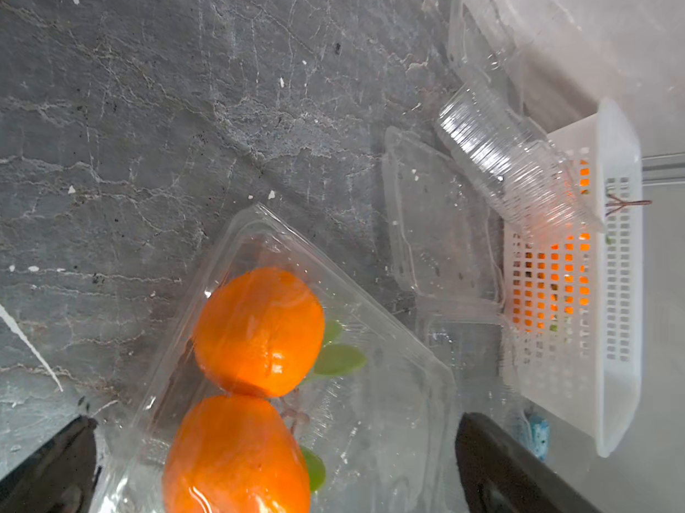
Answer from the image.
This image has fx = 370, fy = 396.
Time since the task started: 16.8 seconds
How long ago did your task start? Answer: 16.8 seconds ago
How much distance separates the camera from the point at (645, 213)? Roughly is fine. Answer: about 71cm
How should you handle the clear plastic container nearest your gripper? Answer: I should grip it gently, since thin plastic can bend or crack easily.
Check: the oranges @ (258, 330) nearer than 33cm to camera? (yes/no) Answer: yes
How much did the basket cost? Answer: I can't tell from the photo.
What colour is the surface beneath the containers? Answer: The surface is dark grey with pale cracks and specks.
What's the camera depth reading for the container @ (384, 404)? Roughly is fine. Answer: about 33cm
